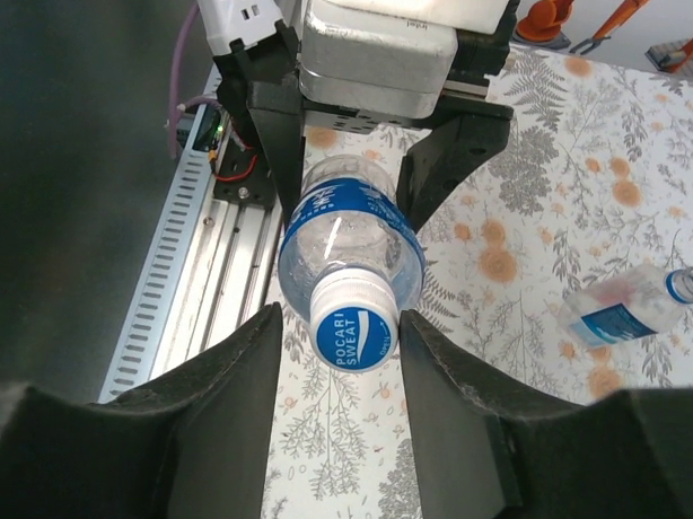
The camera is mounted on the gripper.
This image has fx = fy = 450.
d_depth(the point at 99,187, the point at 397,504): 8.7 cm
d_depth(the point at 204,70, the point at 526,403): 50.7 cm
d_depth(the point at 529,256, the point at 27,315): 8.9 cm
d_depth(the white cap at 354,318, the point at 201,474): 7.2 cm
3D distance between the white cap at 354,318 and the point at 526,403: 7.5 cm
